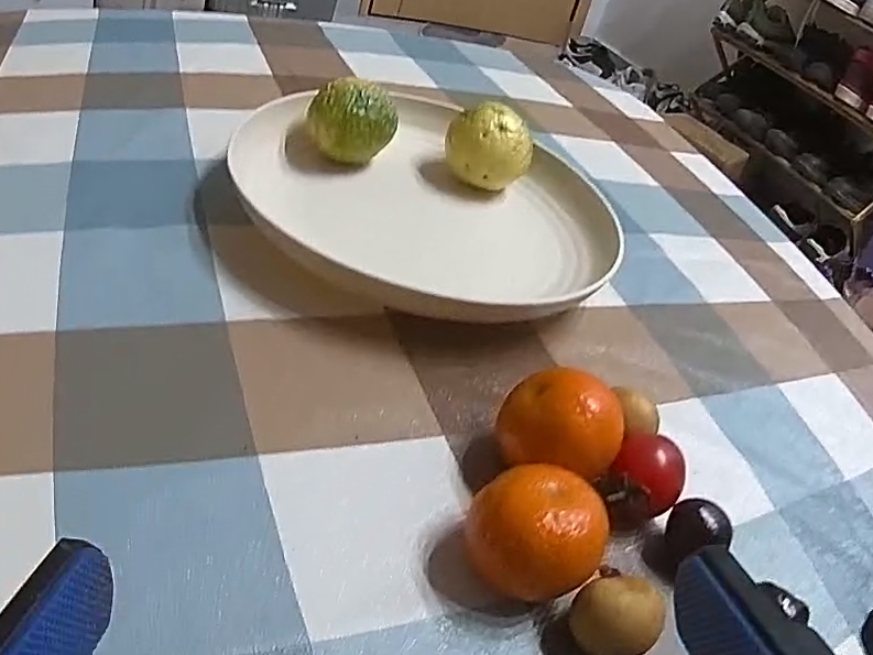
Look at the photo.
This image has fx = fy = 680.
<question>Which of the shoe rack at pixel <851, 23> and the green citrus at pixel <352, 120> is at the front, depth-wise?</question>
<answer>The green citrus</answer>
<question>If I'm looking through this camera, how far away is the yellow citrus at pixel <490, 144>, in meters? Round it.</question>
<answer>0.35 m</answer>
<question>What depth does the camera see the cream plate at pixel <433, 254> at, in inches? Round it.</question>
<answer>12 in</answer>
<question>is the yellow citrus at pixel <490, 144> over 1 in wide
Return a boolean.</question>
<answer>True</answer>
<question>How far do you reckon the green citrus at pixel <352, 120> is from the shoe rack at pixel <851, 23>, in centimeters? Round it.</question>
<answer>171 cm</answer>
